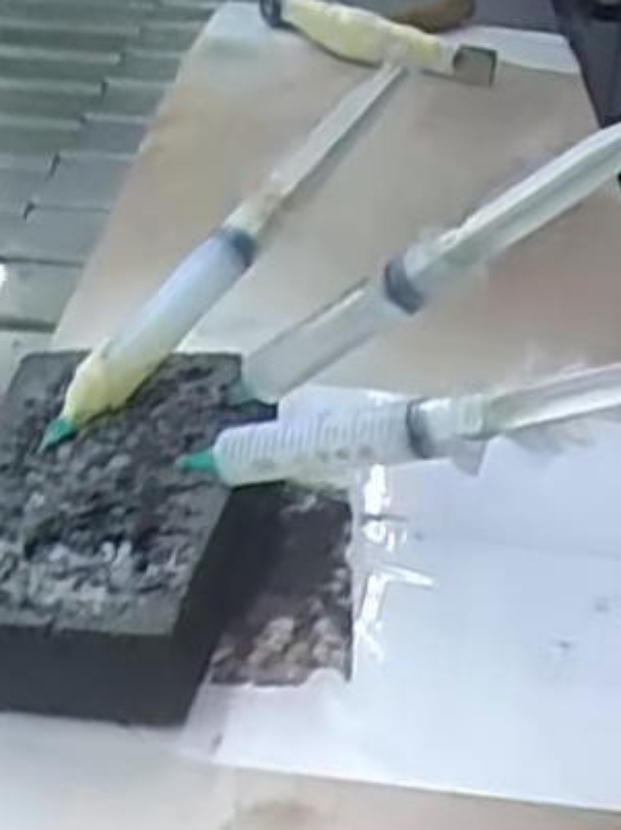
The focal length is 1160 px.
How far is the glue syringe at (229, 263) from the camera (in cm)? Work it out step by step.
Edges: (404, 71), (46, 432)
Physical size ≈ 15.9 cm
Apparent size = √((404 - 46)² + (432 - 71)²) = 508 px
Distance from the camera = focal length × physical size / apparent size = 1160 × 15.9 / 508 = 36.3 cm
